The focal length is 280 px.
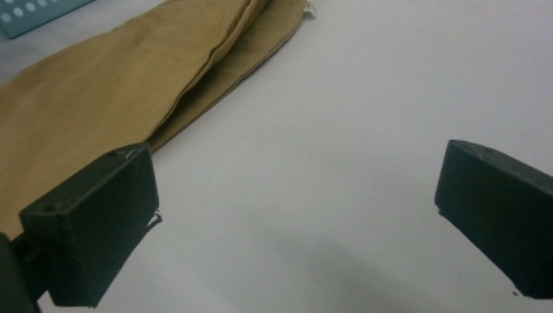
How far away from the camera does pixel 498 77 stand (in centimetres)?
20.6

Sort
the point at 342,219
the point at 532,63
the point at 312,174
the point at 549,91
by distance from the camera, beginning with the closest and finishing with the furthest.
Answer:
the point at 342,219 → the point at 312,174 → the point at 549,91 → the point at 532,63

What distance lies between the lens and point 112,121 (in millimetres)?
215

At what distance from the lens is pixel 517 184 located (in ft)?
0.212

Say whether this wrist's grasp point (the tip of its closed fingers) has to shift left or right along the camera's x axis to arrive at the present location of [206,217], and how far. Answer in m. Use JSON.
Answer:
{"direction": "left", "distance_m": 0.047}

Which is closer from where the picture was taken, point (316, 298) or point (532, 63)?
point (316, 298)

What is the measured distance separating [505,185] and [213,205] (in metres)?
0.134

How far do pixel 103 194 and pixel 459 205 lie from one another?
9.3 cm

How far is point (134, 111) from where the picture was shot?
0.702ft

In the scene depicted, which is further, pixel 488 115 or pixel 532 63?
pixel 532 63

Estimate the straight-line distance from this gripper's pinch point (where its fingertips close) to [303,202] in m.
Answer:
0.049

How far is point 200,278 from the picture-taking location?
136mm

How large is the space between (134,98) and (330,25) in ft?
0.648

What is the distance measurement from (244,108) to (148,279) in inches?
5.10

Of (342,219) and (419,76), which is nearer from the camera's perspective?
(342,219)

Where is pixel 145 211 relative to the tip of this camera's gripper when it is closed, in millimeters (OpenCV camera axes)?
(-46, 9, -31)

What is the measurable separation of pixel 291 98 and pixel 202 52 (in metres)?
0.098

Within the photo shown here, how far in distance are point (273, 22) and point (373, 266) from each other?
23.6cm

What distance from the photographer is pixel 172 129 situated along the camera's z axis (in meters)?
0.206

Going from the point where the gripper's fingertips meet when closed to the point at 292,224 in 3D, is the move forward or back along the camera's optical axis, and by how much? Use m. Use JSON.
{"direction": "forward", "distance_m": 0.037}

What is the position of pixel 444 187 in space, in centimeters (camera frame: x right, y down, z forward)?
(5.1, 0.9, 8.5)

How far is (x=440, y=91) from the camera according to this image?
0.667ft

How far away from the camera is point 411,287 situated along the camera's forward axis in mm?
123

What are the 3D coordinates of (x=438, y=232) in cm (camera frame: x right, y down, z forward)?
(7.9, 3.7, 13.7)

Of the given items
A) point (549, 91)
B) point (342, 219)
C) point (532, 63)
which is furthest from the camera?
point (532, 63)

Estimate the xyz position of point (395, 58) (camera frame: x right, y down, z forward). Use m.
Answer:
(0.100, -0.082, 0.237)

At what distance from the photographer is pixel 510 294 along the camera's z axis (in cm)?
11.7
